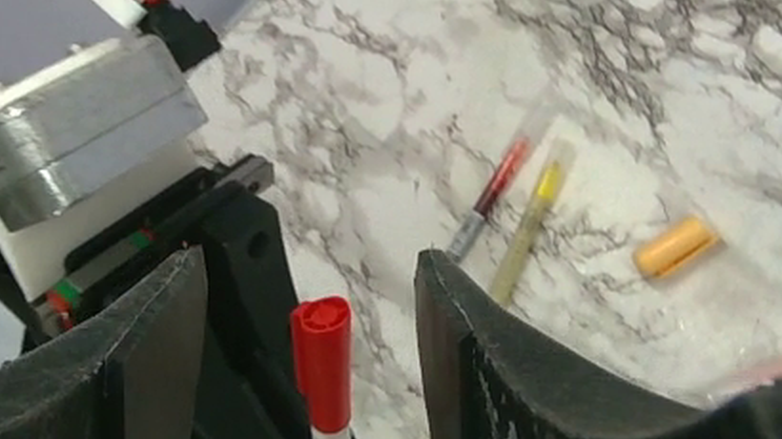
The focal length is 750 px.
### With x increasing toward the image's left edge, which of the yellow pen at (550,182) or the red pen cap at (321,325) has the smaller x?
The yellow pen

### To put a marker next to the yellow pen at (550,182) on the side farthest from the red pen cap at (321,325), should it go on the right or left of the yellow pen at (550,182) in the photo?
Right

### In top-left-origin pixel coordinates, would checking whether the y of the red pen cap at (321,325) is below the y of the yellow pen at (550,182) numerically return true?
No

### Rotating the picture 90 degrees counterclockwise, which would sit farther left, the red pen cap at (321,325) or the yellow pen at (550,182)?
The yellow pen

